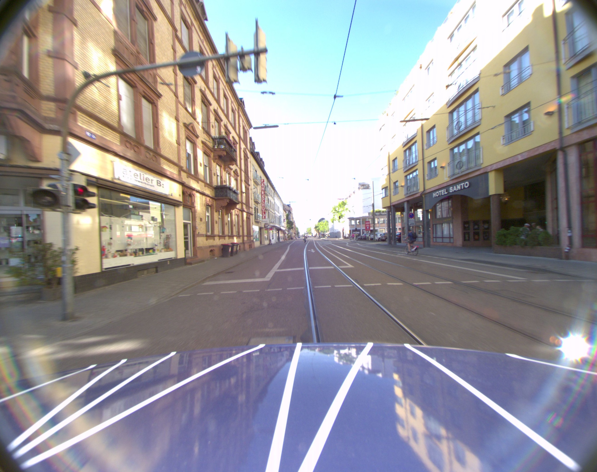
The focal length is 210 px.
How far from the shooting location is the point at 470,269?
29.4 feet

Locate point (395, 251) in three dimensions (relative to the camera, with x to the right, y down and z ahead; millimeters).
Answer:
(8719, 1187, 19004)

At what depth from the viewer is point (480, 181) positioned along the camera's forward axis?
13244 millimetres

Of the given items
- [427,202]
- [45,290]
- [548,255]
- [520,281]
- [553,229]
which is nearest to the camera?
[45,290]

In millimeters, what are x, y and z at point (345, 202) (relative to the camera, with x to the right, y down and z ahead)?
(16842, -13046, 77060)

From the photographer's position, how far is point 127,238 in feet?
26.5

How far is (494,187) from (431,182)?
612 centimetres

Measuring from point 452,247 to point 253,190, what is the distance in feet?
77.9

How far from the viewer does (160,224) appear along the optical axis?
10.8 metres

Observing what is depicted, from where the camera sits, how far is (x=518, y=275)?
7.64 m

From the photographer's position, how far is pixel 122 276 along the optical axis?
24.5ft

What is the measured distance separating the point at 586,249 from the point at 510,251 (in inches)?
119

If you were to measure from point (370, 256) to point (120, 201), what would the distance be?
14.3 metres

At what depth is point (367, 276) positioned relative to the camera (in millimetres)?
8072

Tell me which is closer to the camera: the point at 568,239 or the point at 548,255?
the point at 568,239

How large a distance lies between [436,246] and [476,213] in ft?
14.5

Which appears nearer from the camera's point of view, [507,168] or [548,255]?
[548,255]

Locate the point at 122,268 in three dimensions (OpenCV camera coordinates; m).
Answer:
(-6.36, 1.07, 7.53)

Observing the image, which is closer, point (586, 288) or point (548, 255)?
point (586, 288)

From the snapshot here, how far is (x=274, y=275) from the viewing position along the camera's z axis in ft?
31.8

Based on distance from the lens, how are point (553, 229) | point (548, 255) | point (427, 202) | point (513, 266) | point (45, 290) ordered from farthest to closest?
point (427, 202) → point (553, 229) → point (548, 255) → point (513, 266) → point (45, 290)

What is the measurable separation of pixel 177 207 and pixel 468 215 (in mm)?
22525

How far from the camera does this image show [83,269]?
6195 mm
